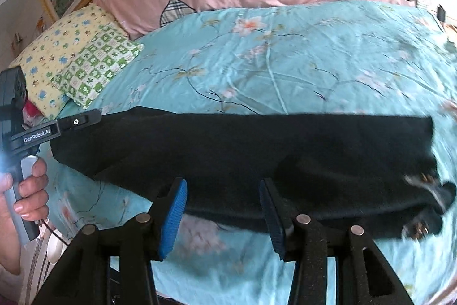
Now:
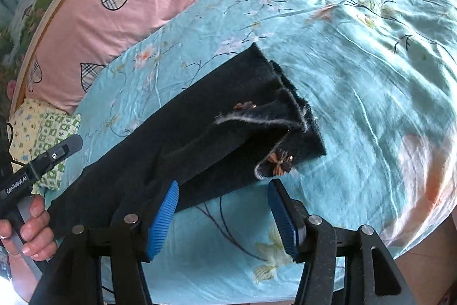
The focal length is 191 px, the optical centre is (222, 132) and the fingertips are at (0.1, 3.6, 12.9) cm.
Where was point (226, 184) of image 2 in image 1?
[373, 230]
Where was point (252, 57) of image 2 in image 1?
[427, 129]
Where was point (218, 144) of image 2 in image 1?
[398, 197]
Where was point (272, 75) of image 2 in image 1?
[429, 152]
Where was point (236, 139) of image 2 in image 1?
[412, 200]
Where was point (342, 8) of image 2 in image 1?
out of view
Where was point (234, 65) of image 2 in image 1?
[415, 126]
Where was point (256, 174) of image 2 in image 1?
[402, 233]
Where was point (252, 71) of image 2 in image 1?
[422, 141]
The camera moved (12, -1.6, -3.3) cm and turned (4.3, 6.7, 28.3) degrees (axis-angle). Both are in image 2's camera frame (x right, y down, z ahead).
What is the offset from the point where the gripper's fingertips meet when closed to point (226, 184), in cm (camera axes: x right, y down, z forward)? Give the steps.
In image 1: (373, 230)
Lens distortion: too large to triangulate
Estimated depth ≈ 13.2 cm
Right of the camera = (x - centre x) · depth / focal length = (226 - 222) · 13.2 / 191 = 0.3 cm
Down from the camera = (y - centre y) · depth / focal length = (184 - 132) · 13.2 / 191 = 3.6 cm
Offset = (right, down, depth) - fingertips = (0.3, 3.6, 13.2) - (0.1, 3.6, 12.9) = (0.2, 0.0, 0.3) cm
Would closing now pinch that exact spot? yes
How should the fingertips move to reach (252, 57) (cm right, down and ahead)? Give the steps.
In image 1: (427, 129)
Lens distortion: too large to triangulate
Estimated depth ≈ 14.6 cm
Right of the camera ≈ 2.4 cm
Down from the camera ≈ -6.1 cm
Offset = (right, down, depth) - fingertips = (2.4, -6.1, 14.6) - (0.1, 3.6, 12.9) = (2.3, -9.7, 1.7) cm
Would closing now pinch that exact spot? no
